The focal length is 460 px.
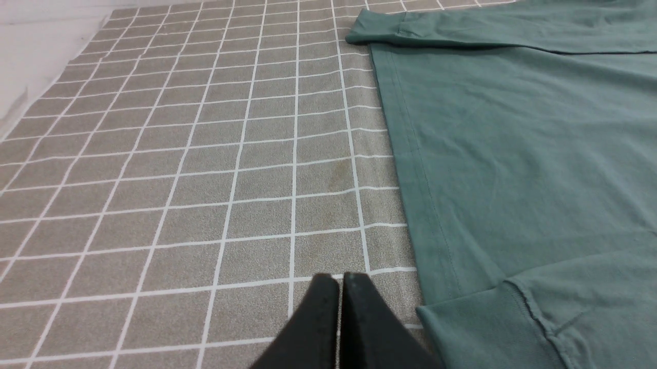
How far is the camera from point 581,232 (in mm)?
293

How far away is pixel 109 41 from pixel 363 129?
0.40m

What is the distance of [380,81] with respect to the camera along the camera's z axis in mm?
458

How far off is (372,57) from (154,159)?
0.826ft

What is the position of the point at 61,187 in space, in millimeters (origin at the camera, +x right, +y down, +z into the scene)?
(-216, -2, 374)

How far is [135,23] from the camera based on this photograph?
0.64 m

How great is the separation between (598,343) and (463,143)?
0.18 metres

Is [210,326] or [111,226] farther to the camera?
[111,226]

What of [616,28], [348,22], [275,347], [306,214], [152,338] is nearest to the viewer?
[275,347]

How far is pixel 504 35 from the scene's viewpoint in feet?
1.63

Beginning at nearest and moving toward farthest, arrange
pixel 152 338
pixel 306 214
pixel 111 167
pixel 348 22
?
pixel 152 338 → pixel 306 214 → pixel 111 167 → pixel 348 22

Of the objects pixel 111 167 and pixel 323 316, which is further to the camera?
pixel 111 167

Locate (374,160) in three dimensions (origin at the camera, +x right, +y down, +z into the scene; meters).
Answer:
(0.035, -0.023, 0.366)

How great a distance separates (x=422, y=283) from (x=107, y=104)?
373 mm

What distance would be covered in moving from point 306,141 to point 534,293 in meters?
0.21

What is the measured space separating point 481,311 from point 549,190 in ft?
0.38

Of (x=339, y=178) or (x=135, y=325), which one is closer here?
(x=135, y=325)

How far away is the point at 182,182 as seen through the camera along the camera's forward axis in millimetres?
366

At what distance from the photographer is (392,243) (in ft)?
0.98

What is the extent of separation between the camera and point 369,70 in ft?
1.58

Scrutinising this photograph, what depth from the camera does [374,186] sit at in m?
0.34

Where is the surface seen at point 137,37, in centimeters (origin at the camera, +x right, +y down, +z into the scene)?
(-25.1, -19.9, 60.5)

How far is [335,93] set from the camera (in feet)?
1.48
